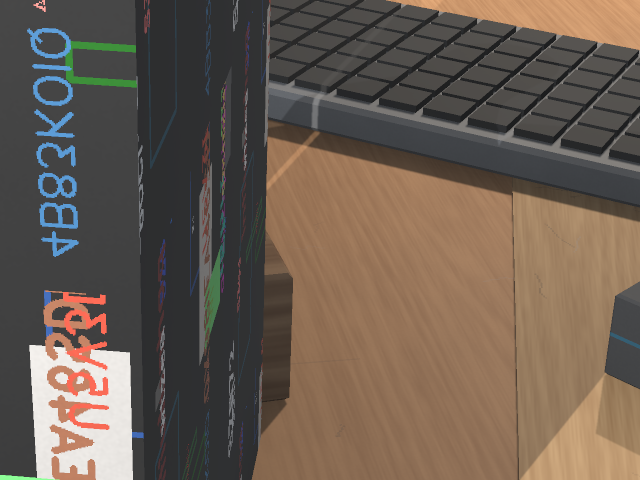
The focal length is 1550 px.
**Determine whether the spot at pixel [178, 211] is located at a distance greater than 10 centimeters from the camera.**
yep

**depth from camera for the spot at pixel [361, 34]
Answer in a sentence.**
The depth is 68.6 centimeters.

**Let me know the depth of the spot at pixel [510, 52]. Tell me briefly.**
Around 66.5 centimeters.

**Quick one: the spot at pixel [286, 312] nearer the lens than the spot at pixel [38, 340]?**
nope

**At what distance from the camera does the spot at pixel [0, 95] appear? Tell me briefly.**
Estimated at 21.2 centimeters.

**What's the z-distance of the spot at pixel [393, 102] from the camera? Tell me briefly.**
Close to 61.2 centimeters.

